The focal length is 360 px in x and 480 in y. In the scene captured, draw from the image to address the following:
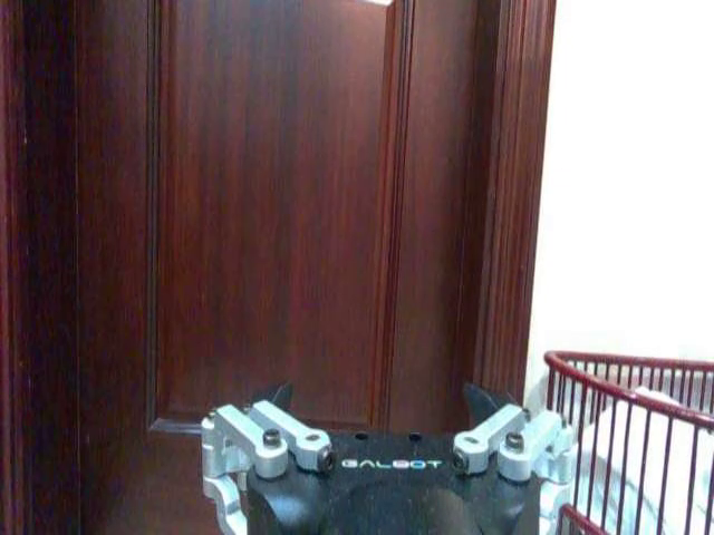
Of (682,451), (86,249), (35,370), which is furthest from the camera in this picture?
(86,249)

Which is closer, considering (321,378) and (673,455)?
(673,455)

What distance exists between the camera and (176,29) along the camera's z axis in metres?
0.597

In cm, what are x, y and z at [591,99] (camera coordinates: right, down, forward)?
(35.2, -19.8, 55.2)

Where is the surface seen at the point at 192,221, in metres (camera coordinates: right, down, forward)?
(-0.294, -0.064, 0.617)

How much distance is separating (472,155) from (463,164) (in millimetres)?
21

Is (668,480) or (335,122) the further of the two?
(335,122)

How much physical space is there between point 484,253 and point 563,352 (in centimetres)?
16.2

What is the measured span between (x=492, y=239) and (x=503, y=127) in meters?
0.125

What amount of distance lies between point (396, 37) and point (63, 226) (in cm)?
59.7

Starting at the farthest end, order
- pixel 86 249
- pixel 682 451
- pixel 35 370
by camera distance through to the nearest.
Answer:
pixel 86 249 > pixel 35 370 > pixel 682 451

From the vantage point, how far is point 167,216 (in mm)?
614

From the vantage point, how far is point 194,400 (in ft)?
2.090

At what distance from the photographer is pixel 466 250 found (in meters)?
0.623

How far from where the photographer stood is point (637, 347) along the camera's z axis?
0.572 metres

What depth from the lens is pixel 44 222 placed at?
539 millimetres

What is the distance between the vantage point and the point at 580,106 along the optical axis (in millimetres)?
551

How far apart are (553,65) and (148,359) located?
0.757 meters

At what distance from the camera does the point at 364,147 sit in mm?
628

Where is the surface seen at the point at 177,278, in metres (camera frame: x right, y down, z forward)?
(-0.322, 0.009, 0.622)

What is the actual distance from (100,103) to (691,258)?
98.1cm

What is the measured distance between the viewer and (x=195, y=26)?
59.9cm

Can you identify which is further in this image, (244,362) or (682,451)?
(244,362)
